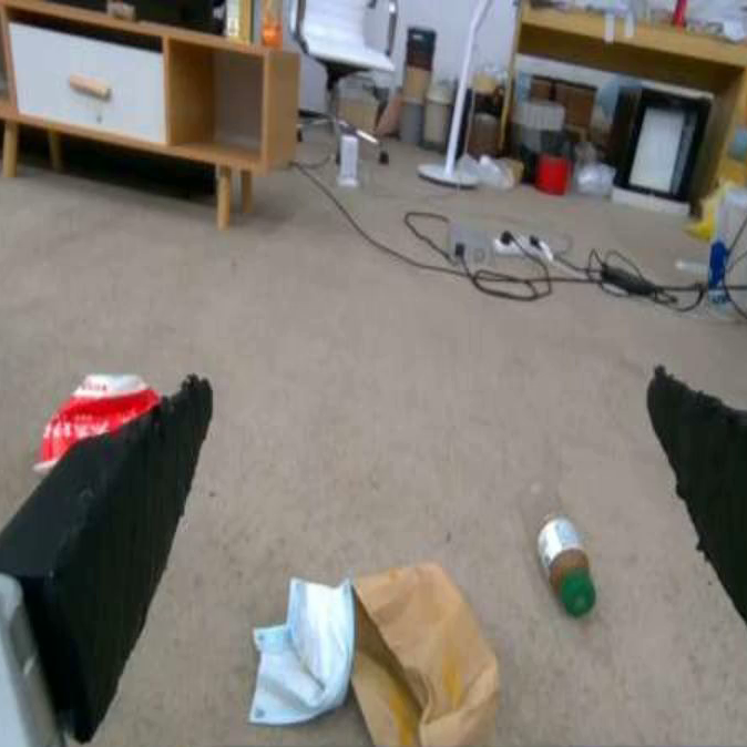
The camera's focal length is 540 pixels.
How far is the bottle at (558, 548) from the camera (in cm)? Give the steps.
True span ≈ 5.1 cm
Opposite edges: (539, 557), (580, 540)
Span in the image = √((580 − 539)² + (557 − 540)²) = 44 px
Distance from the camera = focal length × true span ÷ span in the image = 540 × 5.1 ÷ 44 = 62.6 cm
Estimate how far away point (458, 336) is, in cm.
124.7
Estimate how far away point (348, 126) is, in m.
3.342
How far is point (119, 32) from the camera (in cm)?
150.0
